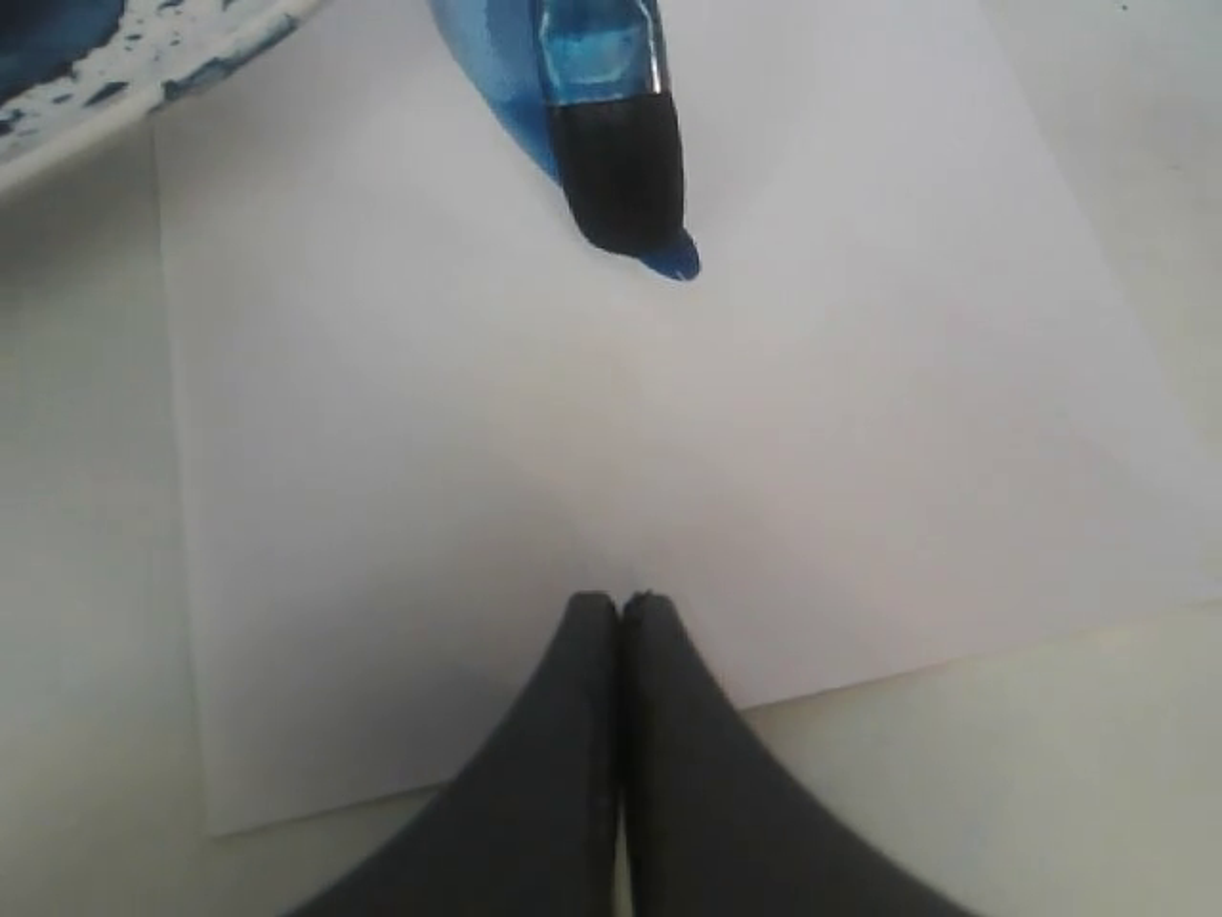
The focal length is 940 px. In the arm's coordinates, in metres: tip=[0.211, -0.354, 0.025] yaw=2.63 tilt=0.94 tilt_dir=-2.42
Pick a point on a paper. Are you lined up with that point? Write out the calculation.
Paper: at (802, 478)
Going straight down, the gripper lands at: (590, 682)
Offset right in the image ≈ 0.038 m
Offset up in the image ≈ 0.038 m
Image right, in the arm's axes = (cos(yaw), sin(yaw)) = (cos(2.63), sin(2.63)) = (-0.872, 0.490)
Image up, in the arm's axes = (-sin(yaw), cos(yaw)) = (-0.490, -0.872)
Move = offset right × image right + offset up × image up = 0.038 × (-0.872, 0.490) + 0.038 × (-0.490, -0.872) = (-0.052, -0.015) m
Target = tip + move = (0.211, -0.354) + (-0.052, -0.015) = (0.159, -0.369) m
Length of the move = √((-0.052)² + (-0.015)²) = 0.054 m
Lined up (within 0.02 m)? 0.054 ≥ 0.02, so no
